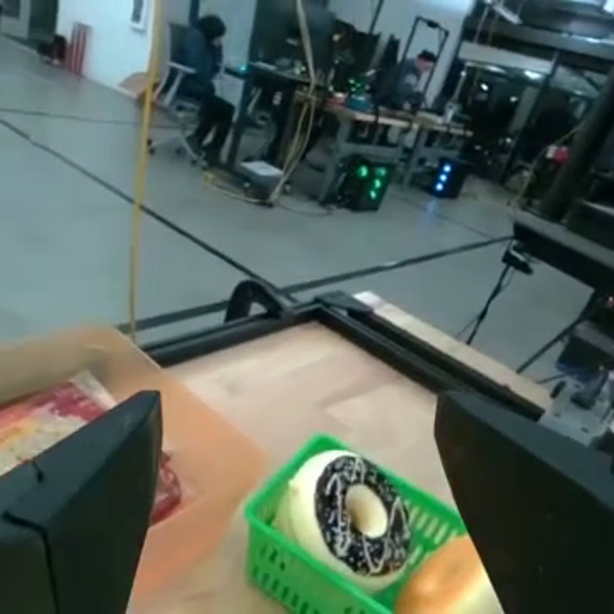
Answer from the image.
If a robot used the donut at column 341, row 517's position as its estimate of where the doughnut at column 449, row 587 is, which way would that estimate be off in the image, left or right?

left

Suppose two copies of the doughnut at column 449, row 587 slid sideways at the same speed in opposite directions. Which way, right or left, is the one that exits the photo first going?

right

